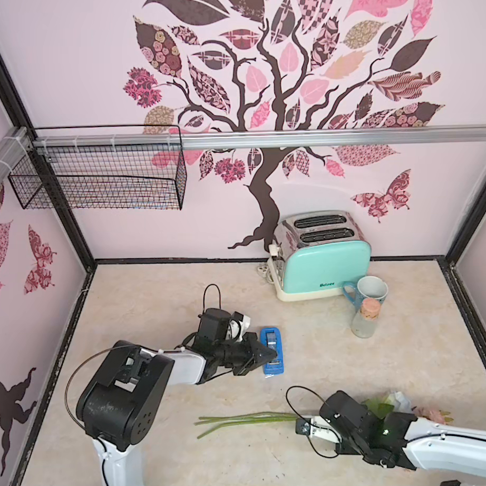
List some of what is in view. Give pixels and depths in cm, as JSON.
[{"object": "blue floral mug", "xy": [373, 287], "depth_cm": 105.8}, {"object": "black wire basket", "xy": [108, 168], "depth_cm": 96.2}, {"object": "mint green toaster", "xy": [313, 253], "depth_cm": 100.4}]
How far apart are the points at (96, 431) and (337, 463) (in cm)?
52.9
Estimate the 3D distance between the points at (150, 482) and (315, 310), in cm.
60.8
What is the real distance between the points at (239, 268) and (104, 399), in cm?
76.7
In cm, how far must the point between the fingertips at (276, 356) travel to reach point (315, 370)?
12.2
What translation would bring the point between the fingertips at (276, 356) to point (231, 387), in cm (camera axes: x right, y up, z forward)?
-11.2, -8.1, 1.9
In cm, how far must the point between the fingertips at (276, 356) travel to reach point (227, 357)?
14.8
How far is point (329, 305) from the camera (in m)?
1.117
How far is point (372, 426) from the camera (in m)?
0.668
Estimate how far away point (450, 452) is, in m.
0.536
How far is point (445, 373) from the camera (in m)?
0.982
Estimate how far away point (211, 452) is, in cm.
86.2
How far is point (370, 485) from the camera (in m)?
0.813
